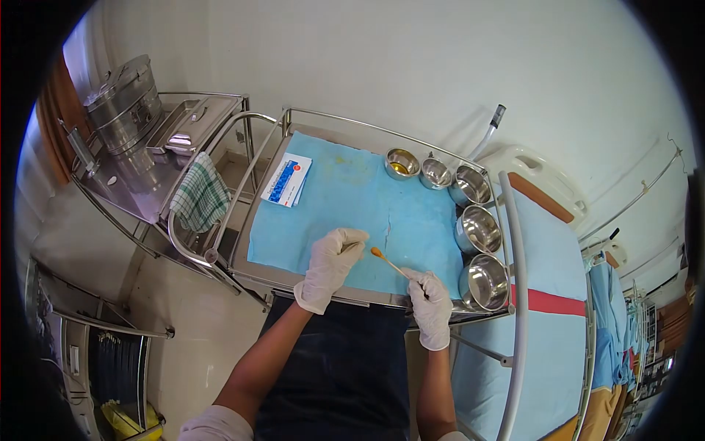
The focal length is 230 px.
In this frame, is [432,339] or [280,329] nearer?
[280,329]

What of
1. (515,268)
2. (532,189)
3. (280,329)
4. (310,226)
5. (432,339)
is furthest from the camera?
(532,189)

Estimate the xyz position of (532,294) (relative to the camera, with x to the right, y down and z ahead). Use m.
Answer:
(0.630, 0.256, 0.611)

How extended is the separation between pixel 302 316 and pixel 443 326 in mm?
232

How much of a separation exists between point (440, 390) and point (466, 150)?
3.029 feet

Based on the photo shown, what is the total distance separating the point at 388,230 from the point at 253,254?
0.853 ft

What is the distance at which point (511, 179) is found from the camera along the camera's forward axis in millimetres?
798

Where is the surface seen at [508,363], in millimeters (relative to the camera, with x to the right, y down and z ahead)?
(353, 330, 370)

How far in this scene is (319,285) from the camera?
311 millimetres

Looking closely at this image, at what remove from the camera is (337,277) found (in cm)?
32.5

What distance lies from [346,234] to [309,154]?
0.779ft

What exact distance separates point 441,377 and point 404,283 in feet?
0.642

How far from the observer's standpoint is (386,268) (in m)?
0.407

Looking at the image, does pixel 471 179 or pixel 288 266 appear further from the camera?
pixel 471 179

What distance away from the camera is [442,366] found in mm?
319

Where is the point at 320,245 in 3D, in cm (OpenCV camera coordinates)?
(-5.8, 3.2, 33.3)

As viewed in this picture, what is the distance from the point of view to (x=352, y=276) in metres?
0.386

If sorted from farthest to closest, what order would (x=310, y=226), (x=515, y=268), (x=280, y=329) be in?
(x=515, y=268) → (x=310, y=226) → (x=280, y=329)

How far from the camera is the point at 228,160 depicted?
4.498ft

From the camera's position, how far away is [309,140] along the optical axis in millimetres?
506

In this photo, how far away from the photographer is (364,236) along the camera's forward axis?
14.68 inches

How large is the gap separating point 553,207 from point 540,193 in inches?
3.87
